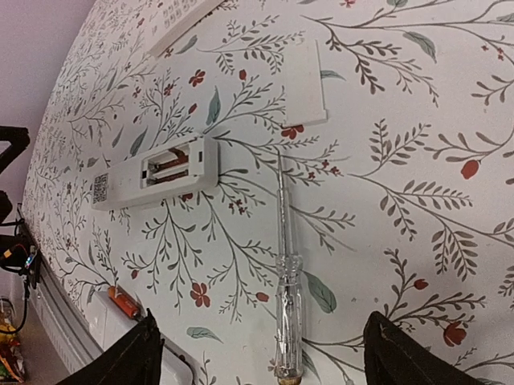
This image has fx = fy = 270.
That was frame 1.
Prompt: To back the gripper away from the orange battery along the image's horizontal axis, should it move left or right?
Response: Right.

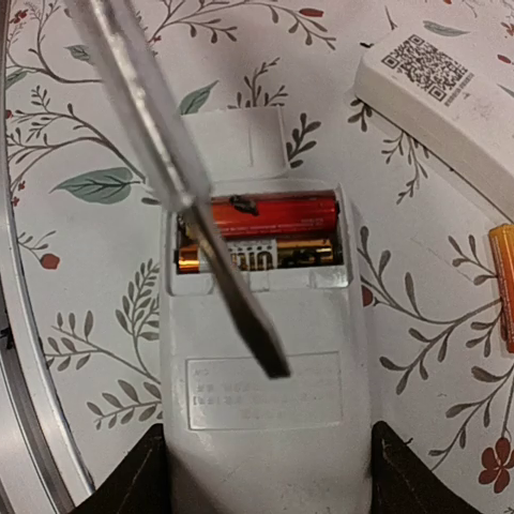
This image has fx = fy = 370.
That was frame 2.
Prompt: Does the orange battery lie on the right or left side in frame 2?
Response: Right.

